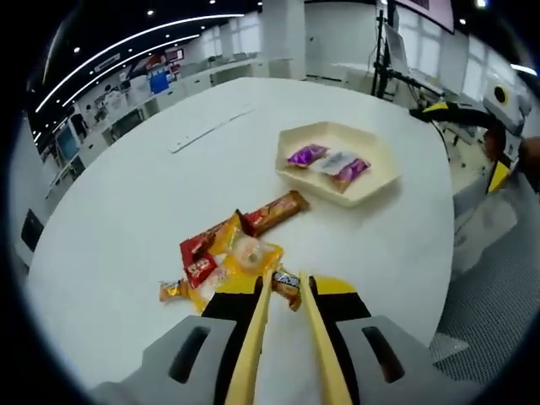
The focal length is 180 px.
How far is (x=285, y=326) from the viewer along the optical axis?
14.2 cm

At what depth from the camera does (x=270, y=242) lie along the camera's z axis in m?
0.21

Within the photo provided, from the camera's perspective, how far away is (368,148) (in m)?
0.31

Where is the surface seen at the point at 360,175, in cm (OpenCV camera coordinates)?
(12.6, -3.9, 26.8)

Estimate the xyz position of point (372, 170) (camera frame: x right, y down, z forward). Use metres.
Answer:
(0.153, -0.050, 0.275)

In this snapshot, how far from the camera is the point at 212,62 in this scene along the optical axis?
3.73 metres

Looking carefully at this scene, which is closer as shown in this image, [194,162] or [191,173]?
[191,173]

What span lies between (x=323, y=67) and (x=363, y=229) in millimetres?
5009

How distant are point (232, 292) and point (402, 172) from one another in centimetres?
33.4

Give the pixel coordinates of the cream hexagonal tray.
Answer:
(378, 185)

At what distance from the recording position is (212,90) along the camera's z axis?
812mm

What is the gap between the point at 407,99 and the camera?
149.2 centimetres

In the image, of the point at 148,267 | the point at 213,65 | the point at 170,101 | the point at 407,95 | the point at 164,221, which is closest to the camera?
the point at 148,267

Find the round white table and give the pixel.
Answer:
[126, 194]

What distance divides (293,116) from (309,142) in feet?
0.50

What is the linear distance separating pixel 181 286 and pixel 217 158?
249 mm

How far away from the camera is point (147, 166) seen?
0.35 m

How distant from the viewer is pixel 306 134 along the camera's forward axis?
1.101 ft

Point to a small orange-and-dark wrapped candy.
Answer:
(287,286)

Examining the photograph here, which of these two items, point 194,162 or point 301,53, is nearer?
point 194,162
